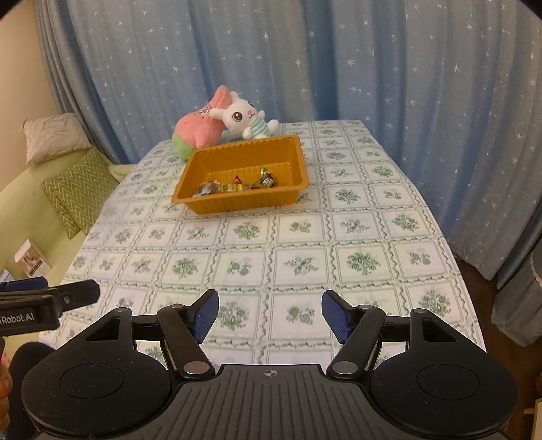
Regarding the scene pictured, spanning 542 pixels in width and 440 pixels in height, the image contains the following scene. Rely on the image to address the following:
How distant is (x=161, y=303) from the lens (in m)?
0.380

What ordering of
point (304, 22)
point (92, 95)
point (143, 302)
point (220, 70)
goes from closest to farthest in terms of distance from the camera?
point (143, 302), point (304, 22), point (220, 70), point (92, 95)

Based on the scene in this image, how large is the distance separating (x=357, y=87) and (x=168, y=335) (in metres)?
0.948

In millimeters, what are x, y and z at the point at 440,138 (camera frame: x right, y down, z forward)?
(636, -358, 745)

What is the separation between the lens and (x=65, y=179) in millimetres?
1006

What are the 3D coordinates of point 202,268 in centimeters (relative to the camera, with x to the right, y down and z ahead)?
(-11.8, 5.9, 42.5)

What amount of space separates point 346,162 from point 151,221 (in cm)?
49.3

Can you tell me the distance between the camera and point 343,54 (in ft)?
2.271

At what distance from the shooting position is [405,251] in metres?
0.385

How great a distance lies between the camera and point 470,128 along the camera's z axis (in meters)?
0.634

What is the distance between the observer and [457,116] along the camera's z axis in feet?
2.096

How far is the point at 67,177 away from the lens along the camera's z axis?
1.020 metres

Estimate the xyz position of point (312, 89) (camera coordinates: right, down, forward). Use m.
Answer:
(0.142, -0.492, 0.757)

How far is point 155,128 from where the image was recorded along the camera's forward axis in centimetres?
114.4

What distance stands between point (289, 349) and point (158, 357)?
0.566 ft

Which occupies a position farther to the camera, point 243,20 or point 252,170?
point 243,20

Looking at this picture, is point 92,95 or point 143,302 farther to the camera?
point 92,95

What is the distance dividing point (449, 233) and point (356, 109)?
2.670 ft

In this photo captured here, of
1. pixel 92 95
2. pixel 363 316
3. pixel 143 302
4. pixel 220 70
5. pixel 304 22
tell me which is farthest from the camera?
pixel 92 95

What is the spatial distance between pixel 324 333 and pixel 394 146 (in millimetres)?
873

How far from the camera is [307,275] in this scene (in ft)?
1.259

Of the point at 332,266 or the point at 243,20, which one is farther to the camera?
the point at 243,20

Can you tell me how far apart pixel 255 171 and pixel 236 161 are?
0.055m
